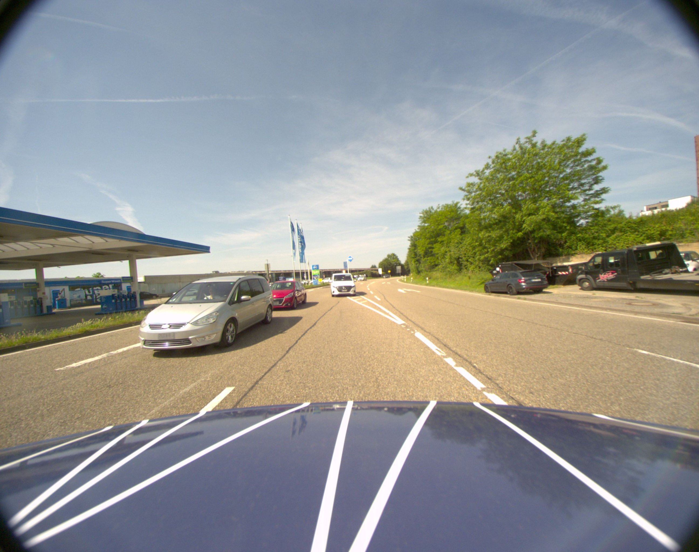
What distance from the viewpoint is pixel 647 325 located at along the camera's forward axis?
6.72 metres

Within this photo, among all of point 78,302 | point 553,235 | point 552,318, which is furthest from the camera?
point 78,302

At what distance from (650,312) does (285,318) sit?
13039 millimetres

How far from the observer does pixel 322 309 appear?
13.1m

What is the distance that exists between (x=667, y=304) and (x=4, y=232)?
29.3m

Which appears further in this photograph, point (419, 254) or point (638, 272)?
point (419, 254)

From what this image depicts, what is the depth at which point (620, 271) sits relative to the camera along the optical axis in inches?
466

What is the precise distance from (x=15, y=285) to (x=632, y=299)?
2165 inches

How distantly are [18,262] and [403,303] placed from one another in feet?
106

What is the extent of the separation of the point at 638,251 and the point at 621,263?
0.79 m

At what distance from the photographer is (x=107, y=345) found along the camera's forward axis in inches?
280

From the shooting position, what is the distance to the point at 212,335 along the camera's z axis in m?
5.26

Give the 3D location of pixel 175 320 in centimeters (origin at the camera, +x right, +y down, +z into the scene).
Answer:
(-367, 88, 515)

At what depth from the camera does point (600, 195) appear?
18.8m

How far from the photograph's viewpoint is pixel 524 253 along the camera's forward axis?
22707mm

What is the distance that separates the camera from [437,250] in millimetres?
38366

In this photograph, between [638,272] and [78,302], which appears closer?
[638,272]

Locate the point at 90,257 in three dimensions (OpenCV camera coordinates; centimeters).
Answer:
(-2315, -189, 2182)

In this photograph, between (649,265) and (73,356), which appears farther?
(649,265)

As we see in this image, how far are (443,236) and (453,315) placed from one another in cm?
3173

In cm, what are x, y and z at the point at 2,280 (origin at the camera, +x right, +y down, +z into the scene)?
(-4017, 26, 2828)

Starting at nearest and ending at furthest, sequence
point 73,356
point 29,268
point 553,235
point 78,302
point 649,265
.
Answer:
1. point 73,356
2. point 649,265
3. point 553,235
4. point 29,268
5. point 78,302

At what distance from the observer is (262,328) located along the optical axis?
849cm
